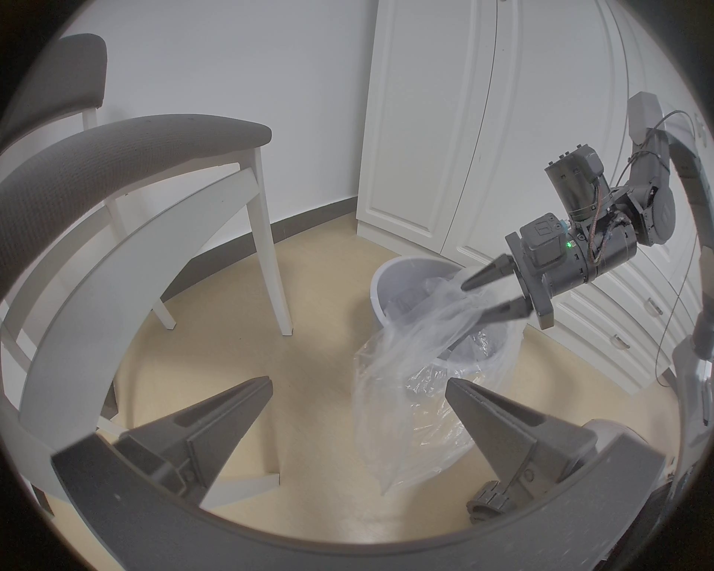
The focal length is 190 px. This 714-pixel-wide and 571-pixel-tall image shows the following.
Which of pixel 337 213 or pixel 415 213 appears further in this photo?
pixel 337 213

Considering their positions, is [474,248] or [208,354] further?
[474,248]

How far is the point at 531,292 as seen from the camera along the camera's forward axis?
0.15 m

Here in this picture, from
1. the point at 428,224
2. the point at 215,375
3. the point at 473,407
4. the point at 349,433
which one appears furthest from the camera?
the point at 428,224

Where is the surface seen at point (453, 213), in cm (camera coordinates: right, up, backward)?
(31.9, 24.6, -57.4)

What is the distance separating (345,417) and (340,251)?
2.021ft

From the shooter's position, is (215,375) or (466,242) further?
(466,242)

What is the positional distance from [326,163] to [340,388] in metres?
0.90

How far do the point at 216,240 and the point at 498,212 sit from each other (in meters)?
0.94

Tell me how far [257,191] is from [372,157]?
578mm

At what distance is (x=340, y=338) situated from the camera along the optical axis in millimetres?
489

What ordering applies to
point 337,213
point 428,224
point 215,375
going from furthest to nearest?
point 337,213 → point 428,224 → point 215,375

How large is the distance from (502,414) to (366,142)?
82.2 cm

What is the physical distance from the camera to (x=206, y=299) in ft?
1.74

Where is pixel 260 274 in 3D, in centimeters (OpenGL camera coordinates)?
(-34.4, 4.6, -64.4)

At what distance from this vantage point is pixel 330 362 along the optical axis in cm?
43.6

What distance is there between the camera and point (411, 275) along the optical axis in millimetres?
369

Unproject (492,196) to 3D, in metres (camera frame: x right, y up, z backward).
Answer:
(0.403, 0.270, -0.466)

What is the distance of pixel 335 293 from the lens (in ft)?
2.01

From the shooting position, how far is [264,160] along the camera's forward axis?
0.57 metres

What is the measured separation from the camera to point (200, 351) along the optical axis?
1.310 feet

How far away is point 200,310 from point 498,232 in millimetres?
958

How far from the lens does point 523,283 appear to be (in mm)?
162
